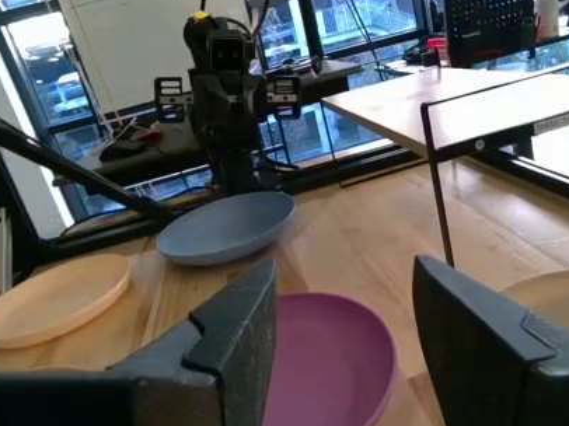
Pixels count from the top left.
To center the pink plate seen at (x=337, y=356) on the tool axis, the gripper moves 0.7 inches to the right and 7.4 inches down.
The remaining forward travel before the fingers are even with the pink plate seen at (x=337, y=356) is 7.8 inches.
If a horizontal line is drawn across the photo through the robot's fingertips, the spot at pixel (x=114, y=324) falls below it.
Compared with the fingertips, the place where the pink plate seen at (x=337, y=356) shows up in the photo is lower.
